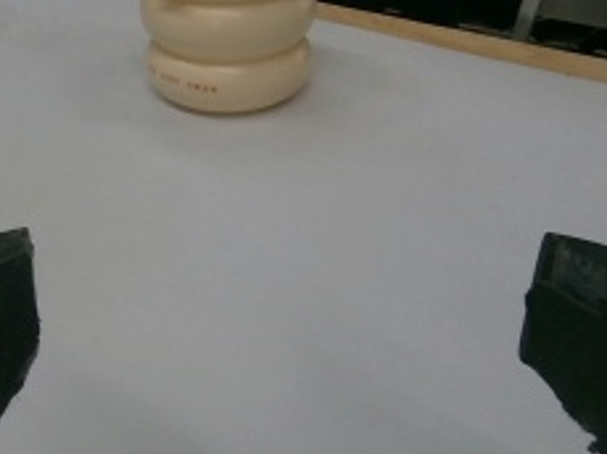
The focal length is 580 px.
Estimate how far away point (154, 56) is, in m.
0.337
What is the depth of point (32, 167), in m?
0.298
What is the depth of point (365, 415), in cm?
18.2
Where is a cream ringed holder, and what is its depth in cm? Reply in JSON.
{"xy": [230, 11], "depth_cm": 29.7}
